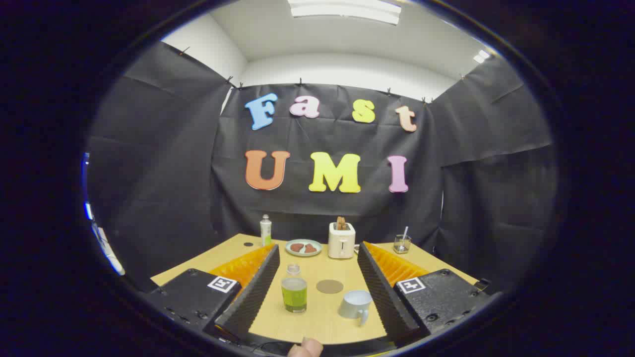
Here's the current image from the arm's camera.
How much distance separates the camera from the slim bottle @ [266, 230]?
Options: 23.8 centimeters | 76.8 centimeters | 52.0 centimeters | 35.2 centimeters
76.8 centimeters

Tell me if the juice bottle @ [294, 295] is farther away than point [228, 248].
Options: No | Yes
No

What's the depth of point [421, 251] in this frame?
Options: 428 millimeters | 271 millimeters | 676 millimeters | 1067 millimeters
676 millimeters

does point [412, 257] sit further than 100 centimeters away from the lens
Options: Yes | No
No

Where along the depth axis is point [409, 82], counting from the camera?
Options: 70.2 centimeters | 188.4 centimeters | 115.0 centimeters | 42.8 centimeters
115.0 centimeters

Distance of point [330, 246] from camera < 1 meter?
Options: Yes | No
Yes

